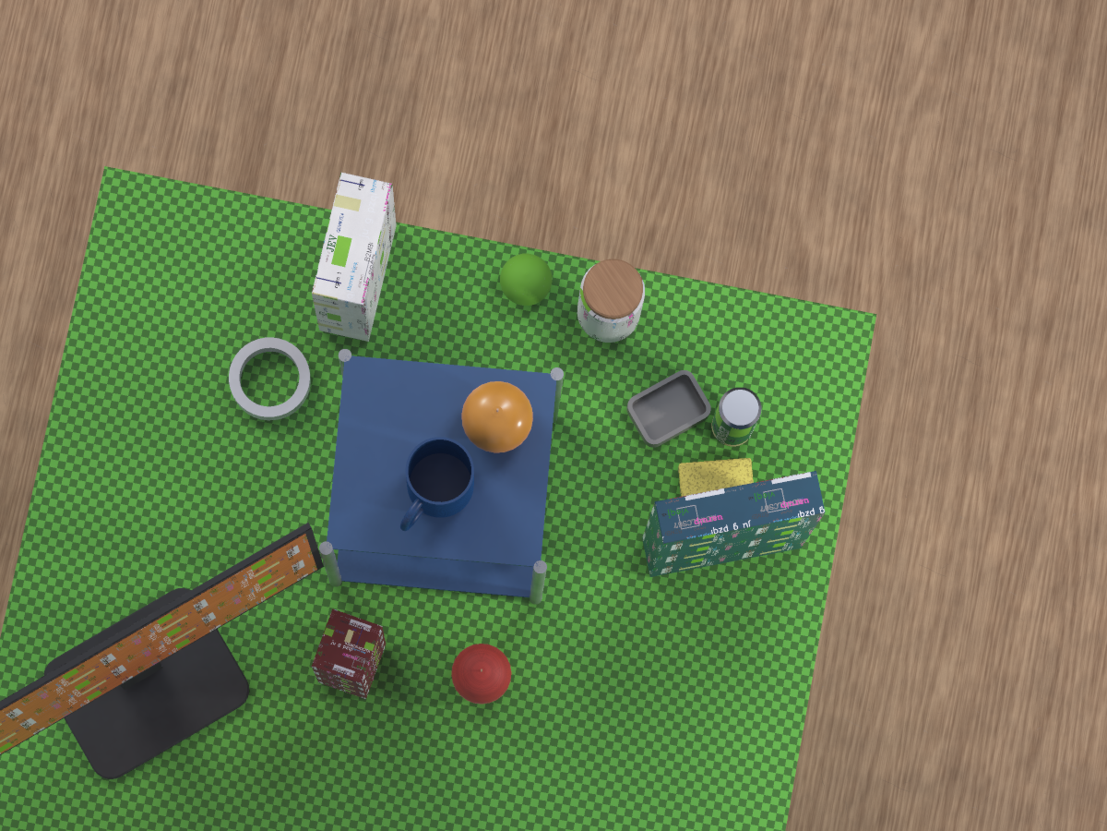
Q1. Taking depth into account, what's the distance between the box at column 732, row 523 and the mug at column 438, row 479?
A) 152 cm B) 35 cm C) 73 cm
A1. B) 35 cm

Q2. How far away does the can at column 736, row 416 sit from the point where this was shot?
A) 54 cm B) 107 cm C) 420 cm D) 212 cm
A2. C) 420 cm

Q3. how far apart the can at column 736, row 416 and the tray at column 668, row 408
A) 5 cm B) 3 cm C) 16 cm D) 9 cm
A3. C) 16 cm

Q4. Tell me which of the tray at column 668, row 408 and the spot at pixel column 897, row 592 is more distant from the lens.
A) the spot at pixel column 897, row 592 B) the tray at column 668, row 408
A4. A) the spot at pixel column 897, row 592

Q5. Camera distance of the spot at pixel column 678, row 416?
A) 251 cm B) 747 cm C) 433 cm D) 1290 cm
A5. C) 433 cm

